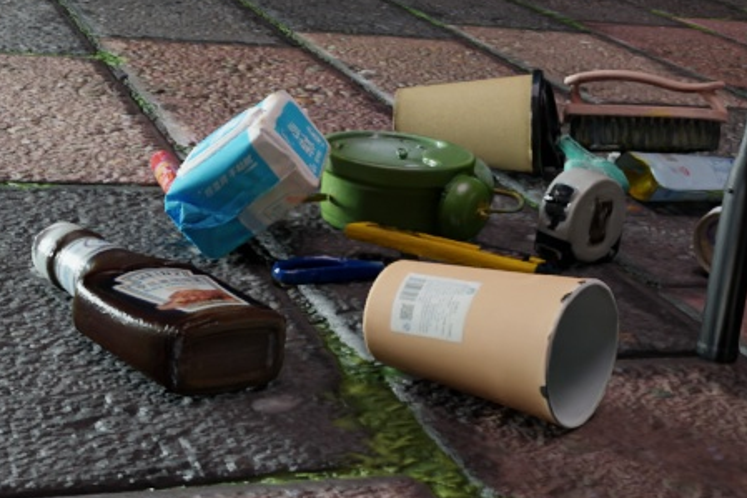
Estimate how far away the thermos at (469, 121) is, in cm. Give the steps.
Edge pixels: (394, 128), (557, 106)
Physical size across the view ≈ 14.1 cm
Size in pixels = √((557 - 394)² + (128 - 106)²) = 164 px
Focal length ≈ 1530 px
Depth = focal length · physical size / size in pixels = 1530 · 14.1 / 164 = 131.5 cm
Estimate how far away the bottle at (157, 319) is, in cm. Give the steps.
Edge pixels: (32, 243), (277, 376)
Physical size across the view ≈ 15.3 cm
Size in pixels = √((277 - 32)² + (376 - 243)²) = 279 px
Depth = focal length · physical size / size in pixels = 1530 · 15.3 / 279 = 83.9 cm
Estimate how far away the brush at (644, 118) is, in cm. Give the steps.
Edge pixels: (559, 109), (728, 112)
Physical size across the view ≈ 14.9 cm
Size in pixels = √((728 - 559)² + (112 - 109)²) = 169 px
Depth = focal length · physical size / size in pixels = 1530 · 14.9 / 169 = 134.9 cm
